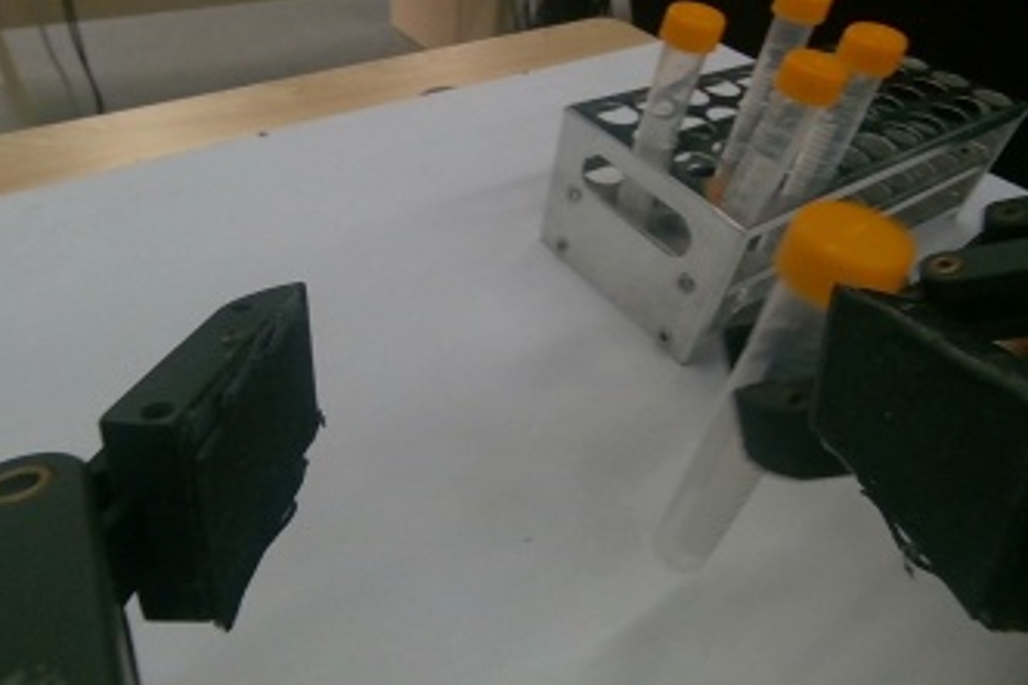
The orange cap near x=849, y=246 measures 2 centimeters across.
